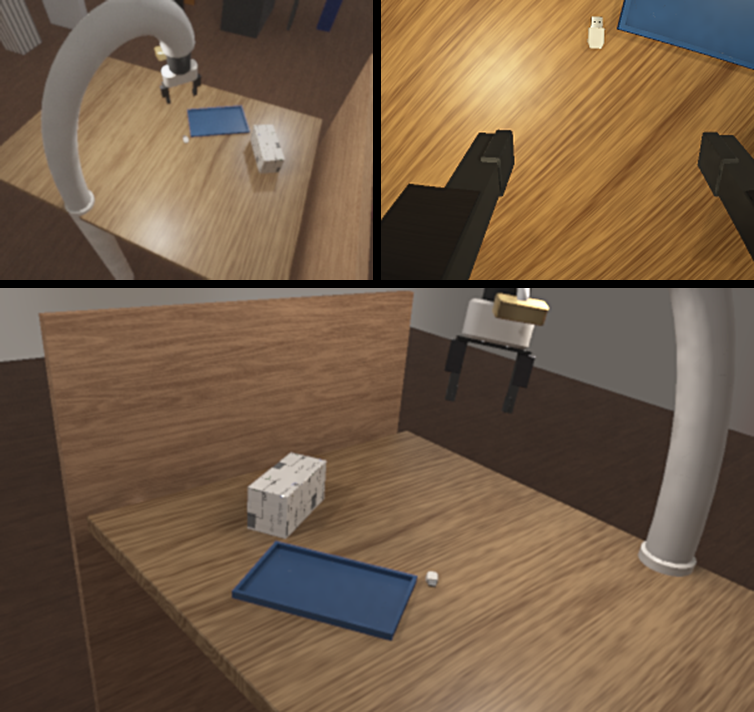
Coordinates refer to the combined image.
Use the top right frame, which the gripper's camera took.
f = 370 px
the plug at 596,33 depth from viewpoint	37.5 centimeters
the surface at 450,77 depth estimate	38.8 centimeters
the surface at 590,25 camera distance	37.6 centimeters
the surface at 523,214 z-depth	43.4 centimeters
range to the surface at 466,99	39.5 centimeters
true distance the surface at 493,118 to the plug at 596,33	14.6 centimeters
